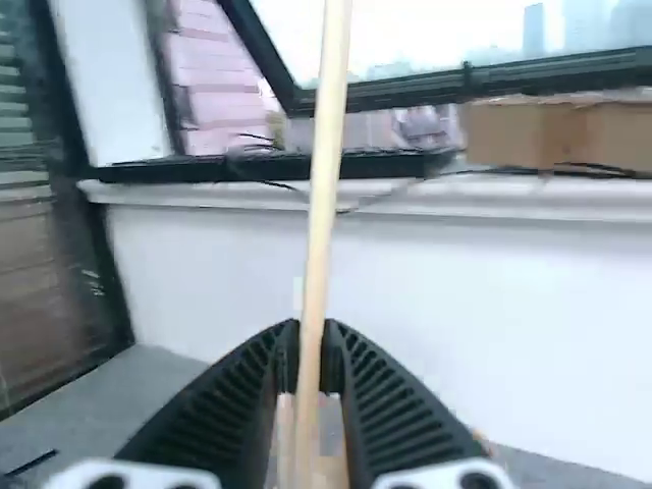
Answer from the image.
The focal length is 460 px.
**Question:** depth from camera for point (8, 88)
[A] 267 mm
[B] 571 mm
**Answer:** B

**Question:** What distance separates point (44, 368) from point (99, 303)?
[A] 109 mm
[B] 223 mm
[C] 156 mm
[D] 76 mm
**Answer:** A

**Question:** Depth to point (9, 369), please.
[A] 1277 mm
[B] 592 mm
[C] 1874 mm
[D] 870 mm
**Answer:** B

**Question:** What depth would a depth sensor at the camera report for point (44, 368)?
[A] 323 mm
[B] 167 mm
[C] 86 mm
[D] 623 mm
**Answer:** D

